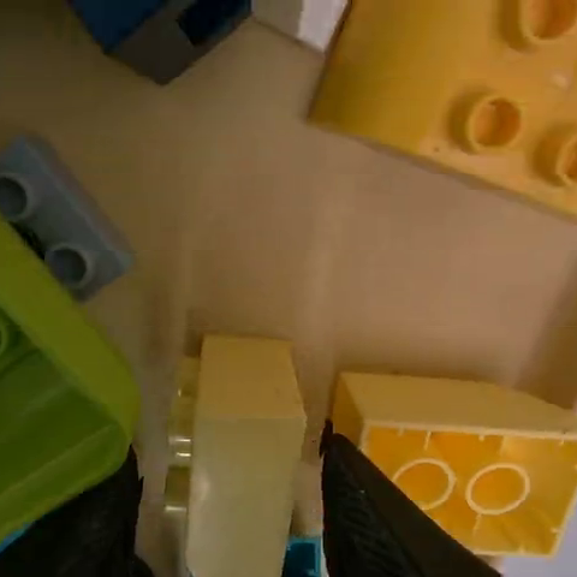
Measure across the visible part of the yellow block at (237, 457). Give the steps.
Real size ≈ 2.3 cm
Opposite edges: (172, 453), (296, 461)
Size in the image = √((296 − 172)² + (461 − 453)²) = 124 px
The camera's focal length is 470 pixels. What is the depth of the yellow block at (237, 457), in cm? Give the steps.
Distance from the camera = focal length × real size ÷ size in the image = 470 × 2.3 ÷ 124 = 8.7 cm
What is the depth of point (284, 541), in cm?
8.9
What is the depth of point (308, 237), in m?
0.102
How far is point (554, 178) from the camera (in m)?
0.077
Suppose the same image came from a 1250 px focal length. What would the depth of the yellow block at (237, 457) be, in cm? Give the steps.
Distance from the camera = focal length × real size ÷ size in the image = 1250 × 2.3 ÷ 124 = 23.2 cm
